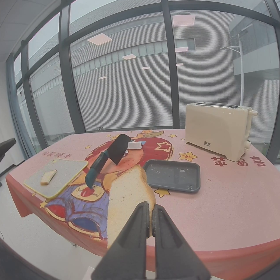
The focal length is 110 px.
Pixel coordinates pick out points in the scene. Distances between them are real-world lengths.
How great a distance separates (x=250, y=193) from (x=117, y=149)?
381mm

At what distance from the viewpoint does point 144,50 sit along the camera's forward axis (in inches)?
43.32

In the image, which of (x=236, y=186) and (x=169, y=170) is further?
(x=169, y=170)

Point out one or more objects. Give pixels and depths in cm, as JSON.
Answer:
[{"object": "cutting board", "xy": [57, 178], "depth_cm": 34.1}, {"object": "bread", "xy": [127, 202], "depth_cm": 9.5}]

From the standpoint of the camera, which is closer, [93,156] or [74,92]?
[93,156]

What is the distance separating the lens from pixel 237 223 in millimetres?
122

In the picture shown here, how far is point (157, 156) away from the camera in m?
0.38

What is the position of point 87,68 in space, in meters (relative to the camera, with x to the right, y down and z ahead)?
(-0.725, -0.977, 1.356)

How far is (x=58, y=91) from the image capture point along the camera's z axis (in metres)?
1.58

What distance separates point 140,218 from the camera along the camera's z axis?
6.7 cm

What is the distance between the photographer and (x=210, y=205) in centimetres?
17.3

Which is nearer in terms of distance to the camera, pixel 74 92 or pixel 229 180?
pixel 229 180

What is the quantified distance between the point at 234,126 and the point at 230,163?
0.358 ft

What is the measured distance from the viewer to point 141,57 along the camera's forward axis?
1140 mm

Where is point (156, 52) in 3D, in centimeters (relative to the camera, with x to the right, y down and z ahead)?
(16.2, -96.7, 107.7)

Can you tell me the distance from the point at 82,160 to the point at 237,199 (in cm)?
52.1

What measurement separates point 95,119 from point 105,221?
1.59 metres

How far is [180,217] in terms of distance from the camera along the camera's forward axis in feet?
0.56
